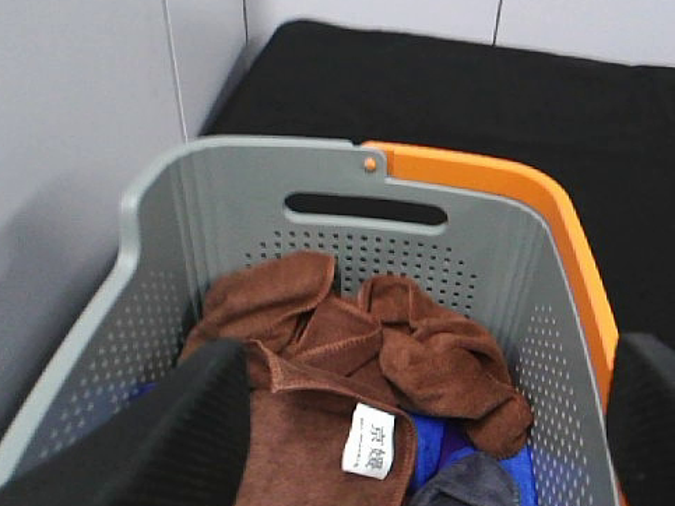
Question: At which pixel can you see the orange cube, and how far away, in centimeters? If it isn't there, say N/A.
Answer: N/A

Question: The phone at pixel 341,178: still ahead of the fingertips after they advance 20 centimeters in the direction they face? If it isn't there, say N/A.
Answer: N/A

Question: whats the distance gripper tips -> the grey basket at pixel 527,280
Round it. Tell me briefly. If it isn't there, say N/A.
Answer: Estimated at 36 centimeters.

